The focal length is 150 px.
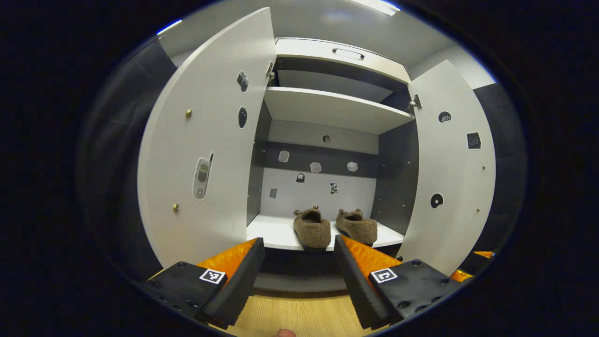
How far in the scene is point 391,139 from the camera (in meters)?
0.558

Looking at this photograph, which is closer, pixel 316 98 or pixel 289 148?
pixel 316 98

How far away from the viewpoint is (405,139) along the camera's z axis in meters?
0.470

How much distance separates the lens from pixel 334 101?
0.430 meters

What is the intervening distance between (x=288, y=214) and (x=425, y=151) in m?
0.600

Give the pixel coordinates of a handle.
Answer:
[349,54]

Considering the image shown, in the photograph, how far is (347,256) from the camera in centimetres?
10.3

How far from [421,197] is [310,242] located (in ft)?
1.194

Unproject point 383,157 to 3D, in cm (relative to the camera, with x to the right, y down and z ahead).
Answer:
(39.0, -6.9, 61.3)

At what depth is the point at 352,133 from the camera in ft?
2.173

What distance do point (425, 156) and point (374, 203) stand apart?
0.378 m

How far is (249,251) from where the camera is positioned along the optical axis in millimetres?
113

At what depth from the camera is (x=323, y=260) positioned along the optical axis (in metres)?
0.547

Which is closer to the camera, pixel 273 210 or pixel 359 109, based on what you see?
pixel 359 109

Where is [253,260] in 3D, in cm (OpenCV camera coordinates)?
(-4.0, 8.9, 10.6)

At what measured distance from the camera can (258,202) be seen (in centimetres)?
57.3

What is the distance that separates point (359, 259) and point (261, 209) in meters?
0.586
